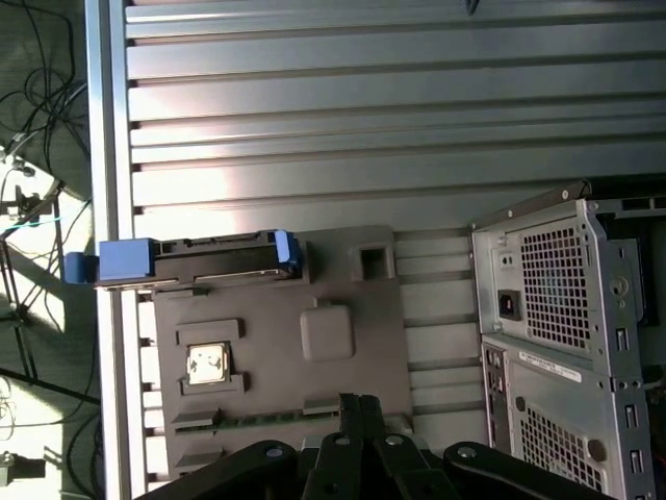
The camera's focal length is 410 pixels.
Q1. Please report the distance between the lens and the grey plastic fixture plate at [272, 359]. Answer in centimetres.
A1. 36.4 cm or so.

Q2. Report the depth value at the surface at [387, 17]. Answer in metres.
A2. It's roughly 0.390 m from the lens.

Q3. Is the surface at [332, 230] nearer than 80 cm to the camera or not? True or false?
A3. True

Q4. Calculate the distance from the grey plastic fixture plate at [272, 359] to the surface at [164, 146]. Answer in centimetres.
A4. roughly 21.9 cm

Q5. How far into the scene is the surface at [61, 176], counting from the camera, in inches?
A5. The camera is 46.6 in from the surface at [61, 176].

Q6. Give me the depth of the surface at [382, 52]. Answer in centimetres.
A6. It's about 38.8 cm away.

